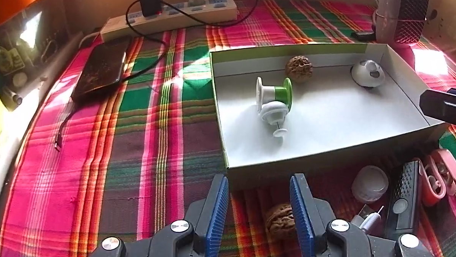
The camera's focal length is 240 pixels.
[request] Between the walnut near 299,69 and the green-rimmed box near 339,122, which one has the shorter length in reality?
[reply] The walnut.
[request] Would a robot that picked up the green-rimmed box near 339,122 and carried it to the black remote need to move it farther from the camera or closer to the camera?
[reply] Closer.
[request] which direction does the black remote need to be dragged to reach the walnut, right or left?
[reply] Left.
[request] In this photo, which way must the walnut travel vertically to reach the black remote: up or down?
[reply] Down.
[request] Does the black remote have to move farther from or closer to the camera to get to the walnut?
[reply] Farther.
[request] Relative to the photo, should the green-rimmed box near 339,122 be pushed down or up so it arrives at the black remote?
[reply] Down.
